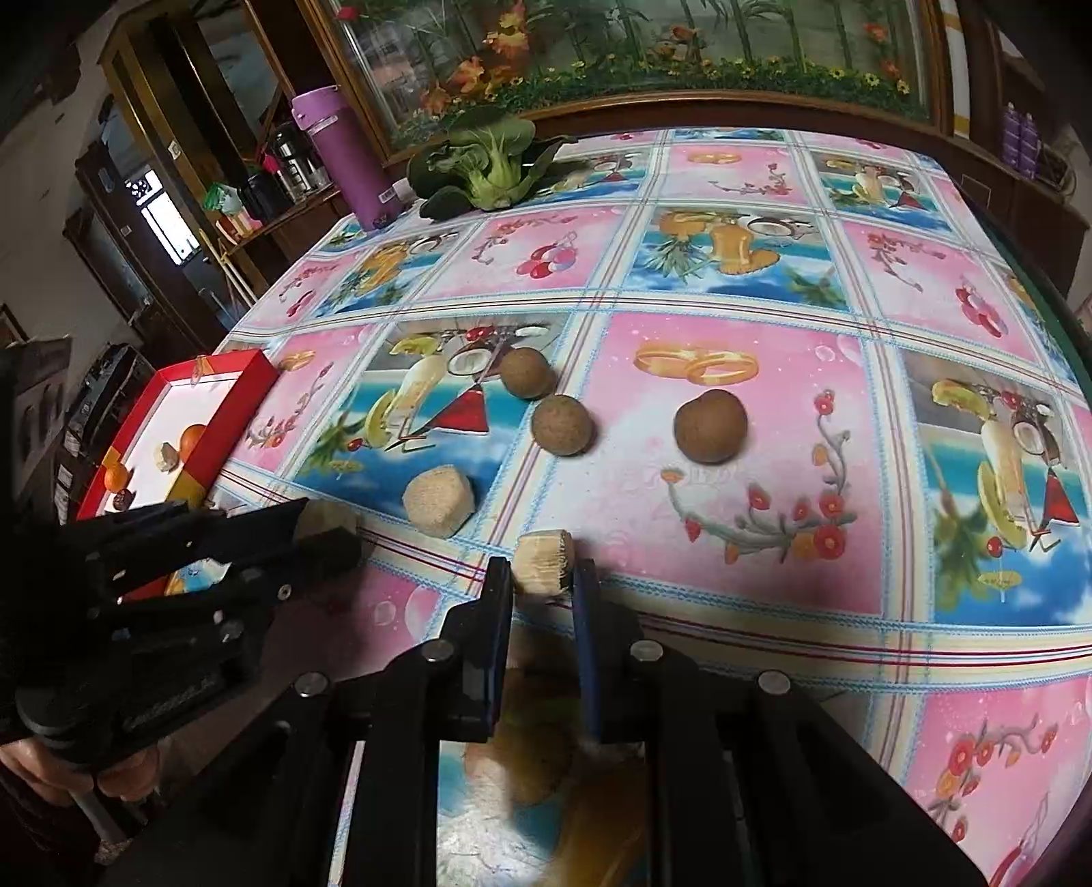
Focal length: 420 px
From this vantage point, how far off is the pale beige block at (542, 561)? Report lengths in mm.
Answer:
105 mm
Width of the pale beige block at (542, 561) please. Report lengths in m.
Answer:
0.016 m
